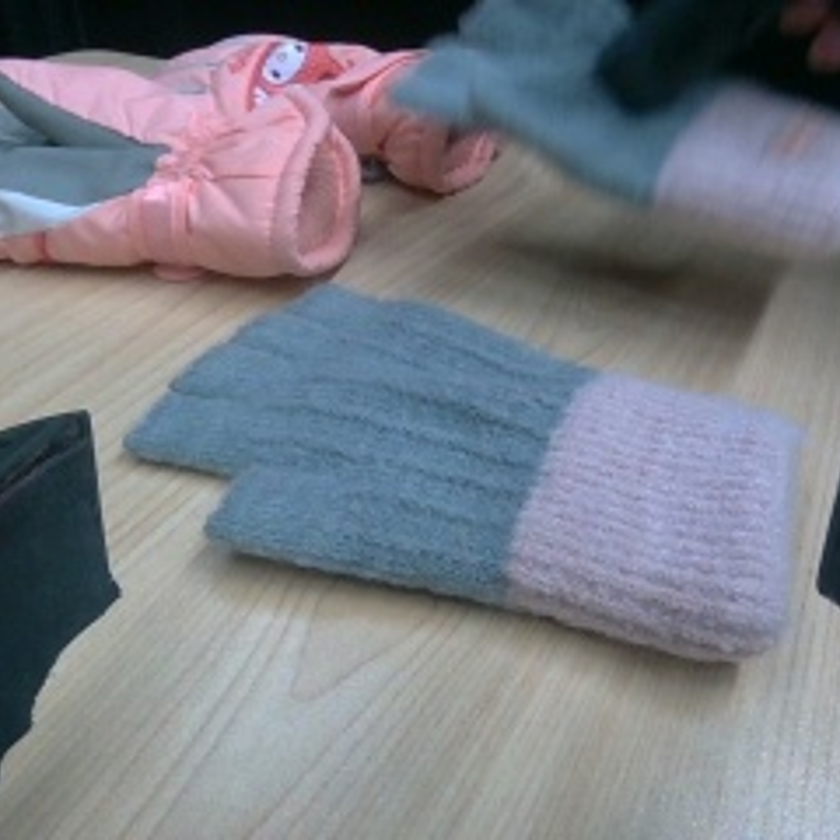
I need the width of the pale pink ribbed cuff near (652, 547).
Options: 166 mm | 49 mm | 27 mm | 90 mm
49 mm
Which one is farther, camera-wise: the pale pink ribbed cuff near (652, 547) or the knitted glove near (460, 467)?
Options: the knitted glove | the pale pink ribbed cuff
the knitted glove
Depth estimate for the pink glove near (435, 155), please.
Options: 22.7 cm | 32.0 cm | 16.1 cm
32.0 cm
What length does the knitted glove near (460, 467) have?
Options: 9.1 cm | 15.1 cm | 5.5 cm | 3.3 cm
15.1 cm
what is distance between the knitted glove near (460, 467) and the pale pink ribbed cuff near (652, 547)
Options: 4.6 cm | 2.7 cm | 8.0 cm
4.6 cm
